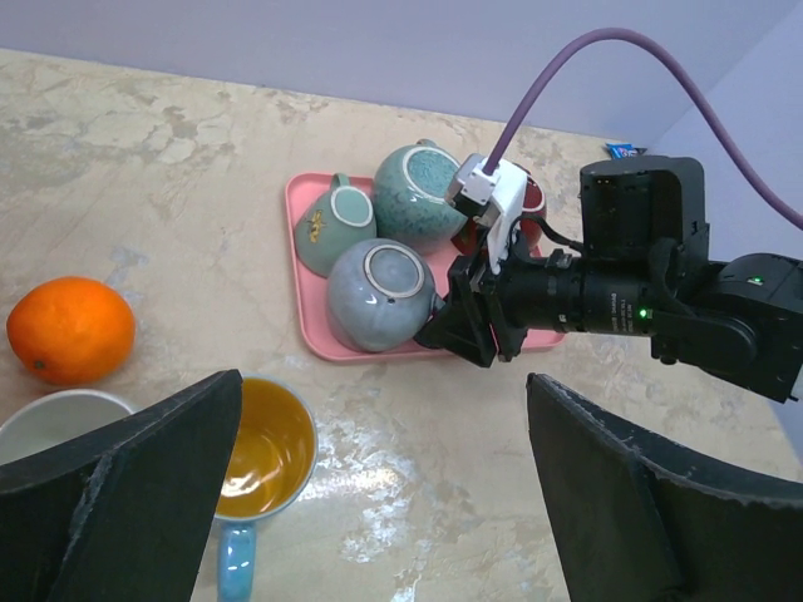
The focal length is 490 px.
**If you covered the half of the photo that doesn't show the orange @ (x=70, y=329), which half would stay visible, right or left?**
Left.

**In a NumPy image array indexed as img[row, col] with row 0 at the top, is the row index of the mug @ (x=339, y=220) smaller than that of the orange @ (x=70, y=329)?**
Yes.

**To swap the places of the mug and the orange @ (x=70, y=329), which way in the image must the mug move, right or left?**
Left.

